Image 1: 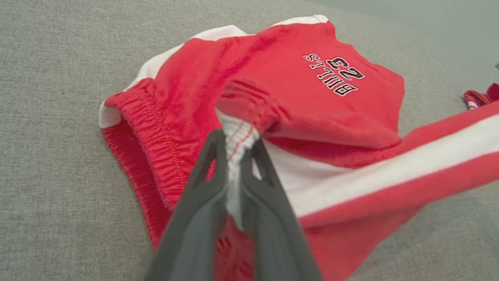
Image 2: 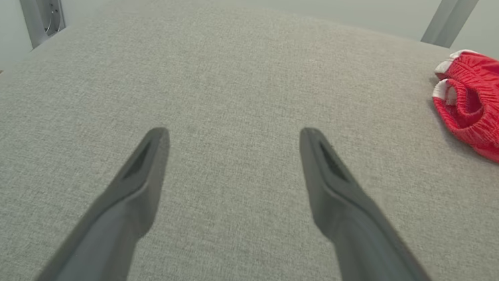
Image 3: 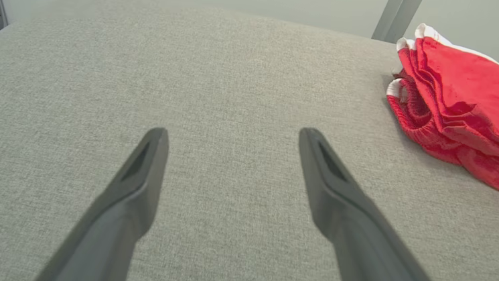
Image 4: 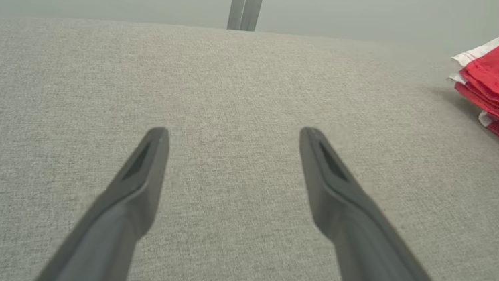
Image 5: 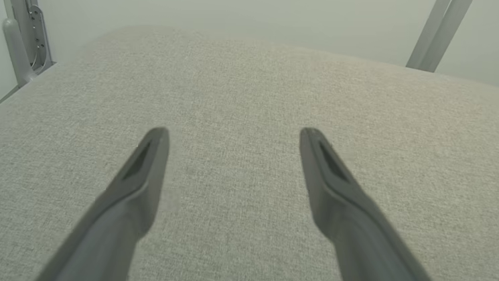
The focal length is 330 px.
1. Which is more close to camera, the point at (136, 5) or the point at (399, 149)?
Should be the point at (399, 149).
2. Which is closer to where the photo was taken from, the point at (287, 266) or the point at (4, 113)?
The point at (287, 266), by the look of it.
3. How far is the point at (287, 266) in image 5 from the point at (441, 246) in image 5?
About 115 mm apart.
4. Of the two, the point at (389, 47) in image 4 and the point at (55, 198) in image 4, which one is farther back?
It's the point at (389, 47) in image 4.
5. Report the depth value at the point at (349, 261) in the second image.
That's 72 mm.
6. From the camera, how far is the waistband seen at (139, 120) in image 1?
Depth: 182 mm.
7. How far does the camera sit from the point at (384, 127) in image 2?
Its depth is about 308 mm.
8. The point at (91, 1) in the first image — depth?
267 mm.
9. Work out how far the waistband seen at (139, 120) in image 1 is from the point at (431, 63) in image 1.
Looks like 451 mm.
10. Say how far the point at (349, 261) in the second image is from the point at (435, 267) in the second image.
Straight line: 192 mm.
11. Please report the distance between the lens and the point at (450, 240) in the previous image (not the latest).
I'd say 248 mm.
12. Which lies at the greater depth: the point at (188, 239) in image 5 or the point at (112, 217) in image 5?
The point at (188, 239) in image 5 is further.
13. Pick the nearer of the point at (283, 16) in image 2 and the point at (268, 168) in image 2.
It looks like the point at (268, 168) in image 2 is nearer.
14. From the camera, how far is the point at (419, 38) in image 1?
About 535 mm from the camera.
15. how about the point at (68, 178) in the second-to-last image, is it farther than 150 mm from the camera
yes
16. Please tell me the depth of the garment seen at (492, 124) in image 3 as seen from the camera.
Roughly 264 mm from the viewpoint.
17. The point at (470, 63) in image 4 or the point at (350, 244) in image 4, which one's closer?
It's the point at (350, 244) in image 4.
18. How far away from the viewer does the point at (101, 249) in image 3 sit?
The point at (101, 249) in image 3 sits about 65 mm away.
